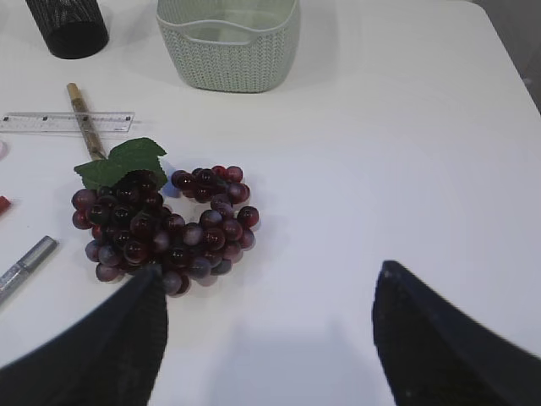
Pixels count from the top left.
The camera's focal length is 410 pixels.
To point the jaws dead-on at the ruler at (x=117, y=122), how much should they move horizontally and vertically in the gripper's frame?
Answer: It's 16.2 cm to the left and 5.4 cm down.
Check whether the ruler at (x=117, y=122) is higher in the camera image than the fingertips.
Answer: Yes.
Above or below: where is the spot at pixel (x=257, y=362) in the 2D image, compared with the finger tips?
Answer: The spot at pixel (x=257, y=362) appears below the finger tips in the 2D image.
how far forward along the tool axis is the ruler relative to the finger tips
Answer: 35.8 cm in the pointing direction.
